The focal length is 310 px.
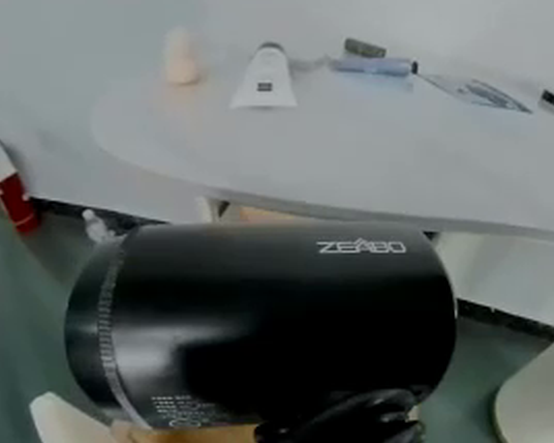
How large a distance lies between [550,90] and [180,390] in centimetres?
81.4

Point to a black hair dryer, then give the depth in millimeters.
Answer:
(267, 319), 93 millimeters

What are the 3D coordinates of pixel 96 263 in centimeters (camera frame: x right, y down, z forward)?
(-6.7, 1.3, 11.1)

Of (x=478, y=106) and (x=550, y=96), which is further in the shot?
(x=550, y=96)

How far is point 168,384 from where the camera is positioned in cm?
9.3

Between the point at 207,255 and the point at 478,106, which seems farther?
the point at 478,106

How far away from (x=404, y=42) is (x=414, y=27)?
0.04m

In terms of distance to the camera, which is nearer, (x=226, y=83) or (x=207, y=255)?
(x=207, y=255)

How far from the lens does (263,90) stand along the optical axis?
11.08 inches

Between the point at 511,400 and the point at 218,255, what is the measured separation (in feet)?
2.77

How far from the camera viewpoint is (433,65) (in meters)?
0.52

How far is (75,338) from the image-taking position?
98 mm

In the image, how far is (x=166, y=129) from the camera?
0.816 ft

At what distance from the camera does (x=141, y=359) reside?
0.306ft

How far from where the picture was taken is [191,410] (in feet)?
0.30

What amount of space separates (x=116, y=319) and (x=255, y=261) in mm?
50

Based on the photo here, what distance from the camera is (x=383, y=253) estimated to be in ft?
0.33

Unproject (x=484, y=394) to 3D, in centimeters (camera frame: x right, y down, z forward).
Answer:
(56.7, 45.5, 64.2)
